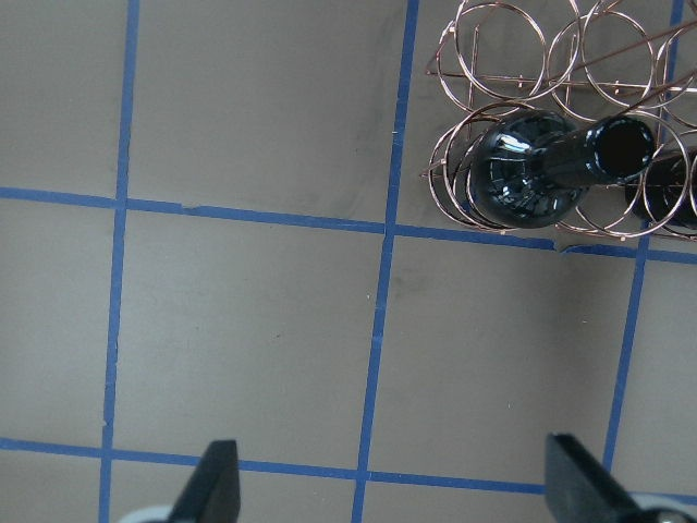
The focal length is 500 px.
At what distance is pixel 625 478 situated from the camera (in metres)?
0.492

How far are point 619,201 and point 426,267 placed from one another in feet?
0.610

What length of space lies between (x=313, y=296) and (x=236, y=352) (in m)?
0.089

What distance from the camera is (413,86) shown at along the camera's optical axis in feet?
1.473

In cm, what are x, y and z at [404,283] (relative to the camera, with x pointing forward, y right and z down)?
(46.8, 4.6, 2.4)

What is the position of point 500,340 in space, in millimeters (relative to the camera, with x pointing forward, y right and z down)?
(475, 137, 78)

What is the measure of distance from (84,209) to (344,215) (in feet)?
0.773

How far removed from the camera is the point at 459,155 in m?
0.452

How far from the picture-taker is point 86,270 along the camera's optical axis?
0.461 meters

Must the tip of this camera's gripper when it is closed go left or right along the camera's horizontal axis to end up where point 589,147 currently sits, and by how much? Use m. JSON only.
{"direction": "right", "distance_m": 0.087}

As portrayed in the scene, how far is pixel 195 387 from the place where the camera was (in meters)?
0.475

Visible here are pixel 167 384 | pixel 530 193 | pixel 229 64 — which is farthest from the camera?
pixel 167 384

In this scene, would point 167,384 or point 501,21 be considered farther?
point 167,384

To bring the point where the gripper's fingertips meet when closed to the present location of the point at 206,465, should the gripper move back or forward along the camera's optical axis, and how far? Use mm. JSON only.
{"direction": "back", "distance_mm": 33}

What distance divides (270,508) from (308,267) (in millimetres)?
239

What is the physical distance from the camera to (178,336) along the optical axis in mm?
469

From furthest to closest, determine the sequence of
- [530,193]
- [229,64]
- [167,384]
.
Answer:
[167,384]
[229,64]
[530,193]

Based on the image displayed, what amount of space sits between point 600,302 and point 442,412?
18.1cm

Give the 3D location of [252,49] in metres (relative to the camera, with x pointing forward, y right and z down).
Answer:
(0.443, -0.091, -0.184)

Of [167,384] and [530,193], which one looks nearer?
[530,193]

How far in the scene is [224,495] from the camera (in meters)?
0.129

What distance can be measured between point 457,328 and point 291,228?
0.181 metres

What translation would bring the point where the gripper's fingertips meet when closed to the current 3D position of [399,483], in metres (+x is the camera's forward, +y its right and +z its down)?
(0.329, 0.032, 0.159)

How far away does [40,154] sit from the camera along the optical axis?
44.9 cm

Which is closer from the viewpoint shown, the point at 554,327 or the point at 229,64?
the point at 229,64

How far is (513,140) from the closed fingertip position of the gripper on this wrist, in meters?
0.199

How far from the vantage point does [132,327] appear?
18.40 inches
